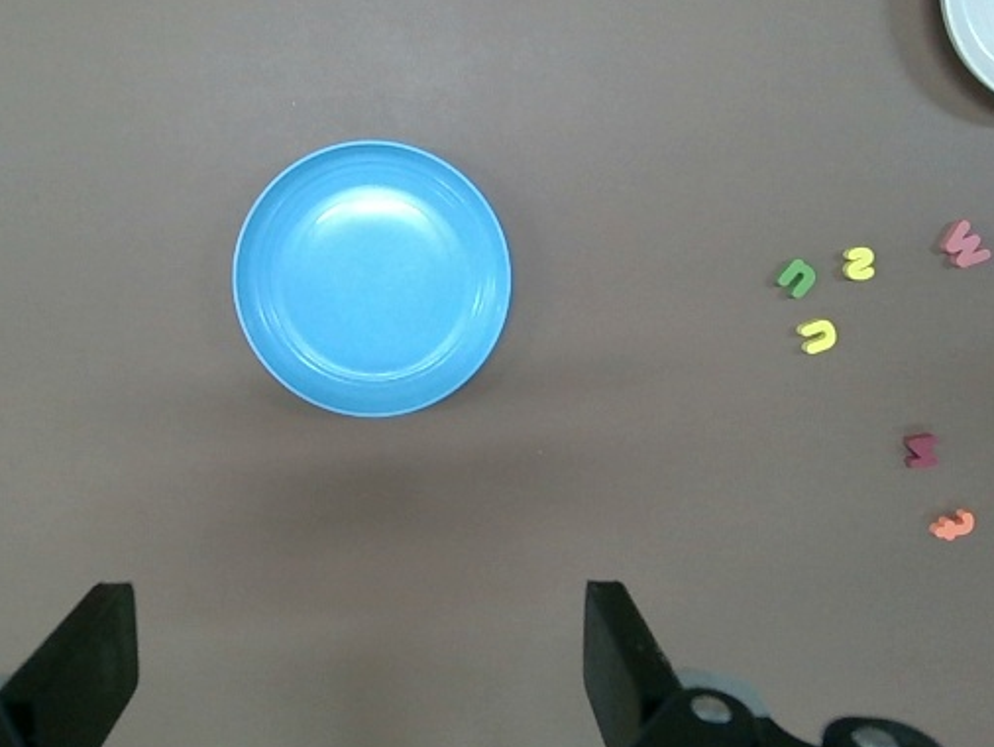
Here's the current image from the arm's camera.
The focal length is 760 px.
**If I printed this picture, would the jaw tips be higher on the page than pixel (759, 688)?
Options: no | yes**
yes

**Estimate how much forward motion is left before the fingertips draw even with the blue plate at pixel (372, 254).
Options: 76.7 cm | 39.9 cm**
39.9 cm

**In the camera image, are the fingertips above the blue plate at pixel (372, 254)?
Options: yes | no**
no

